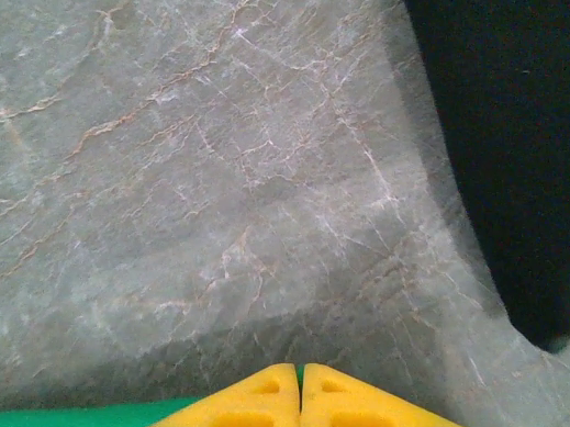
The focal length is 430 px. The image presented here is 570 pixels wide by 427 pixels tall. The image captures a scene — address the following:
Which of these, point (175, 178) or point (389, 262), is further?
point (175, 178)

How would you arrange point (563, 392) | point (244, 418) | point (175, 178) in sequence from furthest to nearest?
point (175, 178), point (563, 392), point (244, 418)

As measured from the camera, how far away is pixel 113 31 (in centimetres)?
20.2

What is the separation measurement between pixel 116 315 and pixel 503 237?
0.159 m

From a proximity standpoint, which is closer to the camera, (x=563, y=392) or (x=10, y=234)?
(x=563, y=392)

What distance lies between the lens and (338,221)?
6.82 inches

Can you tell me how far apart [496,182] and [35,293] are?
0.199m

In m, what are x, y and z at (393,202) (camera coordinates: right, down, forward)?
(0.043, -0.004, 0.169)

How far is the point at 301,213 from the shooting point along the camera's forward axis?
0.177 metres

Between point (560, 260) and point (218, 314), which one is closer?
point (560, 260)

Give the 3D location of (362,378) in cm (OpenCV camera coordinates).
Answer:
(3.1, 6.5, 16.6)

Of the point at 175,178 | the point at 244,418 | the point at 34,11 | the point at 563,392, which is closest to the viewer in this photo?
the point at 244,418

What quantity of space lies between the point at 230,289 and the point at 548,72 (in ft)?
0.445

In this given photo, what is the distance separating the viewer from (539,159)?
11.8 centimetres

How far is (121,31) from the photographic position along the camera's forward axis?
0.201 metres

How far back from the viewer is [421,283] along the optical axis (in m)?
0.165

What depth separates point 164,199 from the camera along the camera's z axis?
0.623ft

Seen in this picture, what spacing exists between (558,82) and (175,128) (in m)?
0.145

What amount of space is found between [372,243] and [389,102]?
5.7 cm

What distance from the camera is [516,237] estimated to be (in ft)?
0.414

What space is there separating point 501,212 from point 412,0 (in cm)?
7.5

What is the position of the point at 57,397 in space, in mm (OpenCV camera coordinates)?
(-102, 83, 194)

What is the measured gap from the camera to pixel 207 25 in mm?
192
